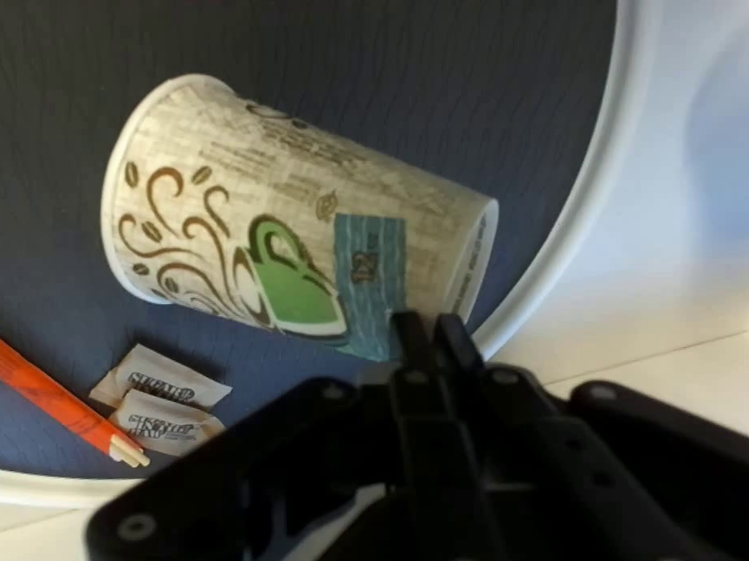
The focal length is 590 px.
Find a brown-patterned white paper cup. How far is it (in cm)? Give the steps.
Position in the image: (288, 201)
Opposite edges: (265, 329), (321, 130)
Span in pixels = sqrt((321 - 265)^2 + (329 - 130)^2) = 207 px
Real span: about 6.3 cm
Depth = focal length * real span / span in pixels = 590 * 6.3 / 207 = 18.0 cm
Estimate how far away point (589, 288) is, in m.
0.38
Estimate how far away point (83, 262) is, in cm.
27.2
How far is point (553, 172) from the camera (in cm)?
29.5
